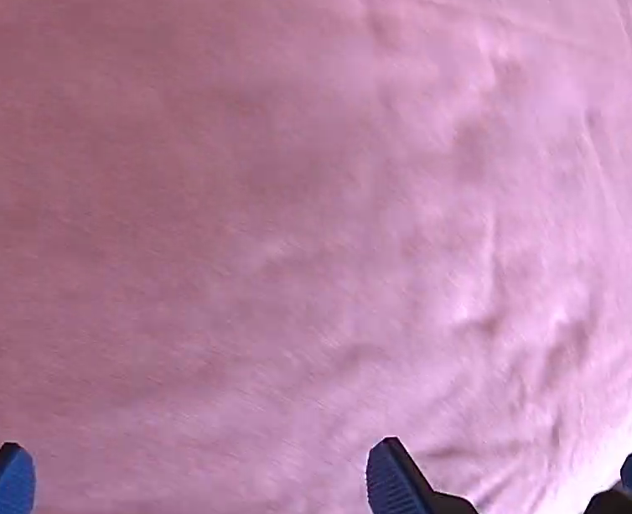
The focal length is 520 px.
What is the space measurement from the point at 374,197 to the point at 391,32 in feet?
0.368

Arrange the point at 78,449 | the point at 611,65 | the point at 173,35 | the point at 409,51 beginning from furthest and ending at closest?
the point at 611,65 > the point at 409,51 > the point at 173,35 > the point at 78,449

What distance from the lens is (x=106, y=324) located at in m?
0.192

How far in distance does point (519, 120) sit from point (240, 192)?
0.708 feet

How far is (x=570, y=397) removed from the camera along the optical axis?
308mm

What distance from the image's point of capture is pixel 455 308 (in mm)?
275

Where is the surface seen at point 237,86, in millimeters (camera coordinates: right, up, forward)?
(-35, 83, 239)

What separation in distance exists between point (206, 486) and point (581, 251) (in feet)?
0.965

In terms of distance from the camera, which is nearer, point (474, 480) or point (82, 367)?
point (82, 367)

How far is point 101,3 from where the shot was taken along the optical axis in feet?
0.707

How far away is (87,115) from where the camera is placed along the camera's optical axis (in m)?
0.204

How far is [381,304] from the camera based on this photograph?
0.252m

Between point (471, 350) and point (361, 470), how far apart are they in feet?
0.305

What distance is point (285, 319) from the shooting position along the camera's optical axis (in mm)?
227

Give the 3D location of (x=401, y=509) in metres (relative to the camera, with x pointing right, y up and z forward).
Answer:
(0.020, -0.051, 0.097)

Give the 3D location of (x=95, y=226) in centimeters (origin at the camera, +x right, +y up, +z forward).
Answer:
(-9.0, 1.4, 19.7)

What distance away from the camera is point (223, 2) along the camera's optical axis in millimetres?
245

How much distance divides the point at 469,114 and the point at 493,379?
0.159 m

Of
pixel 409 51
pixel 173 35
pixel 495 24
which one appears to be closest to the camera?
pixel 173 35

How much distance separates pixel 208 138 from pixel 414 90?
0.133 m

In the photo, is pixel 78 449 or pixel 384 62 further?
pixel 384 62

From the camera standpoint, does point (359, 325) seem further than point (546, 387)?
No

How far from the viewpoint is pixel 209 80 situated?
23.3 centimetres
